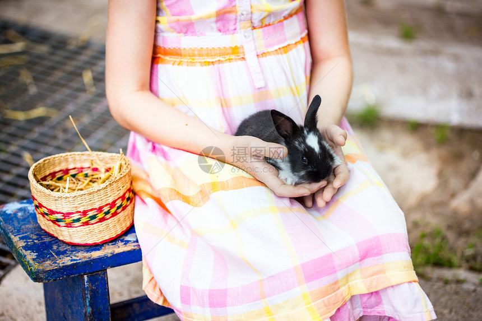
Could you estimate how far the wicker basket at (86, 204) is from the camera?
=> The depth is 852 mm.
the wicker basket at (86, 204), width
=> I'd say 148 mm.
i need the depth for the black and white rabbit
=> Around 933 mm.
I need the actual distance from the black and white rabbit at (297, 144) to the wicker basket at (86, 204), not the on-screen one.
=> The distance is about 302 mm.
